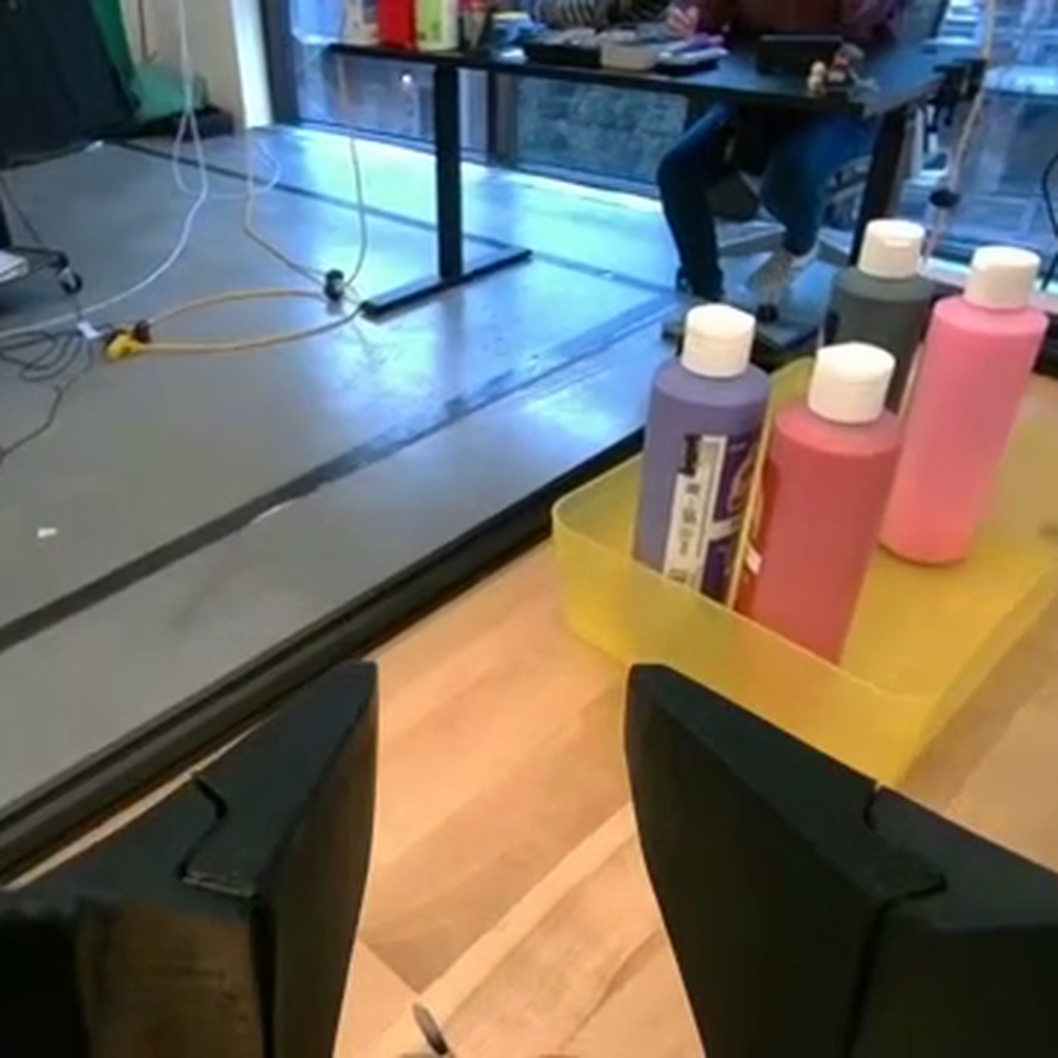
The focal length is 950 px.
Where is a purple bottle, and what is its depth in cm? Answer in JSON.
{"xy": [706, 386], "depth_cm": 39.5}
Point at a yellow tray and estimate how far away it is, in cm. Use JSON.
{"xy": [941, 618], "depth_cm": 48.0}
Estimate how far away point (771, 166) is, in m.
2.50
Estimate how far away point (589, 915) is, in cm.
35.2
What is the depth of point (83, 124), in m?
4.71
